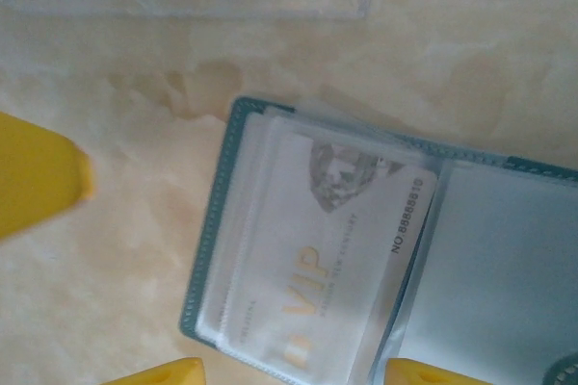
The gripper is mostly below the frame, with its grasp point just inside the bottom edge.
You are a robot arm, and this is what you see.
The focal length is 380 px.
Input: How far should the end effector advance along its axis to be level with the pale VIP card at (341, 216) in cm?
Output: 5.2
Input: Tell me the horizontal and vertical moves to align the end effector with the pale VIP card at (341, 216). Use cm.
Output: right 1.6, up 2.1
